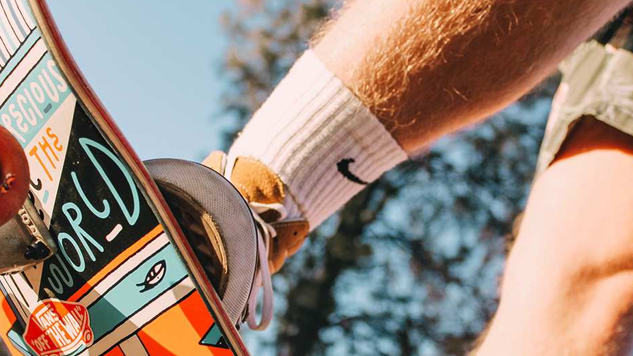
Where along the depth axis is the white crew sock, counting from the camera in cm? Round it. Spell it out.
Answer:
sixty-five centimetres
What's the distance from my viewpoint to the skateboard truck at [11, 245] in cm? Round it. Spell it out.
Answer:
fifty-nine centimetres
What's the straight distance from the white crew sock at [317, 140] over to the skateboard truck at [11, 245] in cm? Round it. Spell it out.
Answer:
twenty-three centimetres
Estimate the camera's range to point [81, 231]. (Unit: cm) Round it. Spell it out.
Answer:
sixty centimetres
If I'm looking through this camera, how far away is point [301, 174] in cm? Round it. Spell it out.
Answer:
sixty-six centimetres
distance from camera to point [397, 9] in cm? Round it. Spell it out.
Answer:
fifty-eight centimetres
